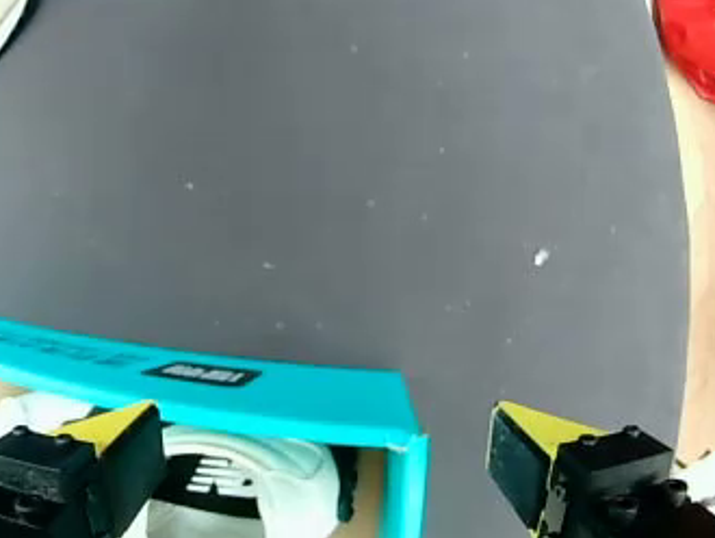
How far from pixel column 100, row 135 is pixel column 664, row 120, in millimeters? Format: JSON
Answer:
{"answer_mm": 468}
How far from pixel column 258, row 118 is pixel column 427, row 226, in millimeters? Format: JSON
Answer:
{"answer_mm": 145}
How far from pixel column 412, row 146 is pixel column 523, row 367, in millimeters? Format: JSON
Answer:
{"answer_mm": 172}
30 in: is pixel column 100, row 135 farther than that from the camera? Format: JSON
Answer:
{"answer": false}
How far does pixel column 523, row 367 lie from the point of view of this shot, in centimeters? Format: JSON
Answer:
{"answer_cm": 29.8}
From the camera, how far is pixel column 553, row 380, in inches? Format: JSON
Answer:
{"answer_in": 11.7}
